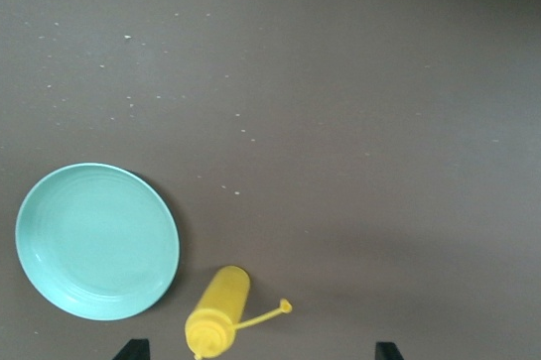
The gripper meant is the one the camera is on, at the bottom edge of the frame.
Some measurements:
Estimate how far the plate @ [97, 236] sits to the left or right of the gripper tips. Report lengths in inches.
left by 9.1 in
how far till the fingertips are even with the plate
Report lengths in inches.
12.7 in
